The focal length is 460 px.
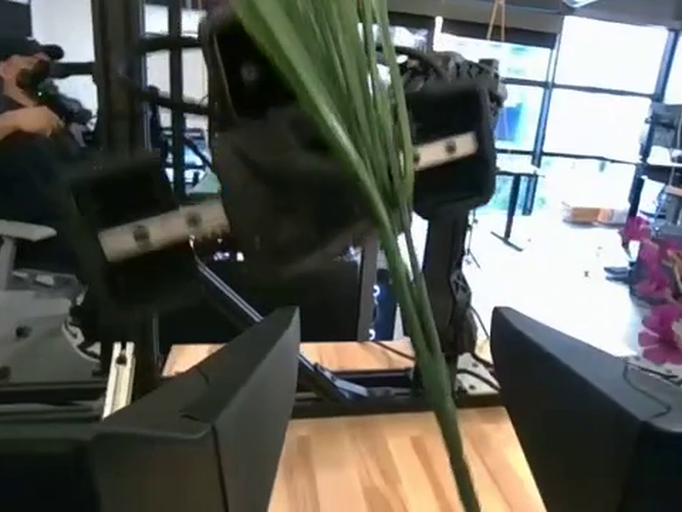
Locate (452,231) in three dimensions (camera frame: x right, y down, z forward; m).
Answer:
(0.128, -0.029, 0.525)

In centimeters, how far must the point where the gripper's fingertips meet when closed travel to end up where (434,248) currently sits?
43.6

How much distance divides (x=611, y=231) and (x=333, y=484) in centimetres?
477.8

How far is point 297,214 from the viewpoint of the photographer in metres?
0.162

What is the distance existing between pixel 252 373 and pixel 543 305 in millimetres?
3429

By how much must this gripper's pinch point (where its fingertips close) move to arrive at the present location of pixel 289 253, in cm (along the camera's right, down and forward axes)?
(-3.4, -1.8, 5.9)

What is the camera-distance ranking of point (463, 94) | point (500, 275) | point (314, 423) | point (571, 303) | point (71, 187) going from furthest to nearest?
point (500, 275)
point (571, 303)
point (314, 423)
point (463, 94)
point (71, 187)

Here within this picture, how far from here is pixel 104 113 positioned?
16.85 inches

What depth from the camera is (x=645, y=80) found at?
13.704ft

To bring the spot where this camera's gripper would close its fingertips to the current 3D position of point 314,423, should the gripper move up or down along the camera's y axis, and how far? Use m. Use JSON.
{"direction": "down", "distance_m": 0.180}

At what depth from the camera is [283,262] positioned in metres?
0.170

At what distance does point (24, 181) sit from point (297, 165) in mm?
2023

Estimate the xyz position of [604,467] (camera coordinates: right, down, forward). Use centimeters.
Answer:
(3.8, 3.1, 6.5)

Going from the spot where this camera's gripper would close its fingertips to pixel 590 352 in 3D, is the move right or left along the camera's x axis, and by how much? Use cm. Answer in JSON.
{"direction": "right", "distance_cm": 2.8}

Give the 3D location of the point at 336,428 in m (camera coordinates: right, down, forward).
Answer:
(-0.005, 0.203, 0.546)

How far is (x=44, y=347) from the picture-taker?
2225 mm

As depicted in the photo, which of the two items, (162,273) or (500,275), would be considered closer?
(162,273)

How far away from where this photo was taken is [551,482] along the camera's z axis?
0.080 m

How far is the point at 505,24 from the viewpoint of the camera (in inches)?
168.15

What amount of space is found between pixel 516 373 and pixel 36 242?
2194 millimetres

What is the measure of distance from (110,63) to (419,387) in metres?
0.500

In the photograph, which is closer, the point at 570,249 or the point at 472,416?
the point at 472,416

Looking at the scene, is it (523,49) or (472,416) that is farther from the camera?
(523,49)

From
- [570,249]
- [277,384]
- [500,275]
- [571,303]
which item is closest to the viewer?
[277,384]

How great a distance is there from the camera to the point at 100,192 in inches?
6.95

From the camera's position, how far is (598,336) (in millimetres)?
2738

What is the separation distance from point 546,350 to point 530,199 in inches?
188.64
